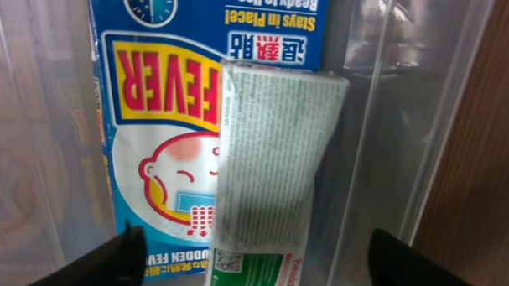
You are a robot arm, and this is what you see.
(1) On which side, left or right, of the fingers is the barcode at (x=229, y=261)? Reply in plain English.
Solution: The side of the gripper that the barcode at (x=229, y=261) is on is the left.
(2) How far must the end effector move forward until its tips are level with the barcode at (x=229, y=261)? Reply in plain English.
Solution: Only counting the approach direction, the barcode at (x=229, y=261) is forward of the fingertip plane by 30 millimetres.
